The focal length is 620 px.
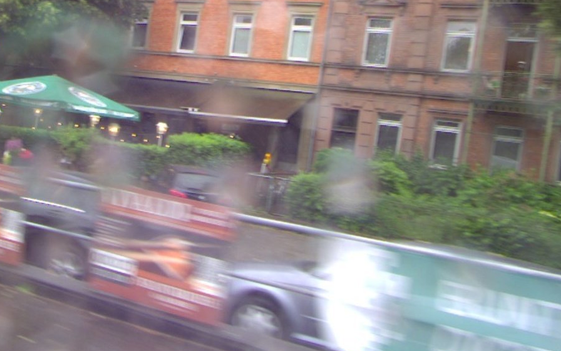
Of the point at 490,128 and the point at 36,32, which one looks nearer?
the point at 36,32

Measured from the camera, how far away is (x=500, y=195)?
834 inches

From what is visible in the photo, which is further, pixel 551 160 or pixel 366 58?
pixel 366 58

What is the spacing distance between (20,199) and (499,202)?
61.9 feet

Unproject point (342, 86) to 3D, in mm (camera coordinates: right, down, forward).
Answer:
(2456, -3516, 25943)

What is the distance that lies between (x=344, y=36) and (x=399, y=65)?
249 centimetres

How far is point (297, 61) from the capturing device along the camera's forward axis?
26769 mm

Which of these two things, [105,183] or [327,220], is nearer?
[105,183]

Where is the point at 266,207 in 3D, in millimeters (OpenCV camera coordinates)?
(-481, 960, 19920)

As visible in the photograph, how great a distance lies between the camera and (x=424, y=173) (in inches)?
976

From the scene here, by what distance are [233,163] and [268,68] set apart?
553 cm

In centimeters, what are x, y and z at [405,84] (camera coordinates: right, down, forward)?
(479, -346, 2532)

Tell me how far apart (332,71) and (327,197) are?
8649mm

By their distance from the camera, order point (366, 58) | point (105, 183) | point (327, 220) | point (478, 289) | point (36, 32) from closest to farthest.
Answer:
point (478, 289), point (105, 183), point (327, 220), point (36, 32), point (366, 58)

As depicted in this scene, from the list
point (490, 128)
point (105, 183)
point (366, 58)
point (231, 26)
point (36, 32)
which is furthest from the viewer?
point (231, 26)

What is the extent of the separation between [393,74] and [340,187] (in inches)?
305

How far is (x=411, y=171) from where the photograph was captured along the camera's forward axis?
81.5 ft

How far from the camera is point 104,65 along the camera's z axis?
1195 inches

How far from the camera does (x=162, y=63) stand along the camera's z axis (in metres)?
29.2

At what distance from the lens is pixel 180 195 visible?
14044mm

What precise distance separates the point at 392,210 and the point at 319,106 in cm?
714

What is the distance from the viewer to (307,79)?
26728 mm

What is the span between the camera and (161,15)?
2921 centimetres
